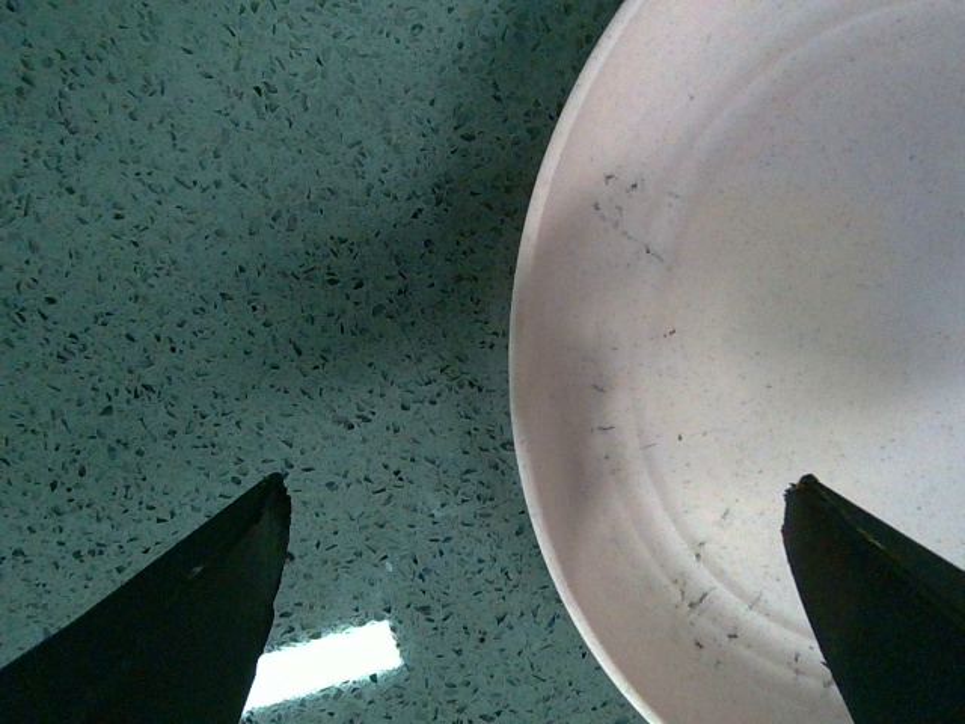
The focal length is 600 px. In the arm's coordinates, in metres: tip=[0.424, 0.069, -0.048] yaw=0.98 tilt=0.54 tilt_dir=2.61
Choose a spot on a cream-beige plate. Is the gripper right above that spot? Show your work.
Cream-beige plate: pixel (739, 294)
Spot straight below the gripper: (529, 482)
Offset right in the image ≈ 0.049 m
Offset up in the image ≈ 0.040 m
Image right, in the arm's axes = (cos(yaw), sin(yaw)) = (cos(0.98), sin(0.98)) = (0.557, 0.830)
Image up, in the arm's axes = (-sin(yaw), cos(yaw)) = (-0.830, 0.557)
Move = offset right * image right + offset up * image up = 0.049 * (0.557, 0.830) + 0.040 * (-0.830, 0.557) = (-0.006, 0.063) m
New position = tip + move = (0.424, 0.069) + (-0.006, 0.063) = (0.418, 0.132) m
Distance to move = sqrt((-0.006)^2 + 0.063^2) = 0.063 m
Lined up (within 0.02 m)? 0.063 >= 0.02, so no
